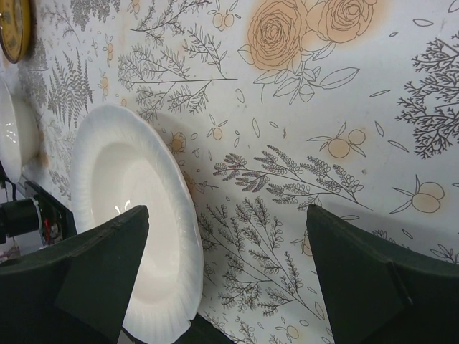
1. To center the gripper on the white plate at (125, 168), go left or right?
left
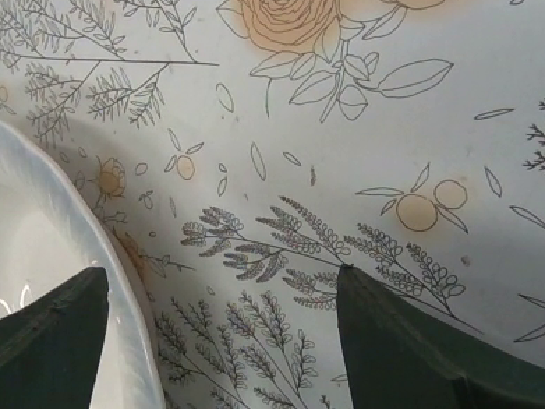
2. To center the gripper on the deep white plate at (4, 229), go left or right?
left
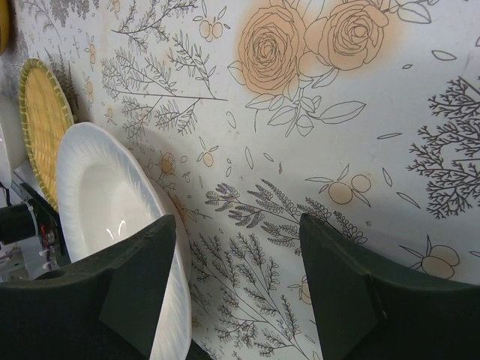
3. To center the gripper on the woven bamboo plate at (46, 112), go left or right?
left
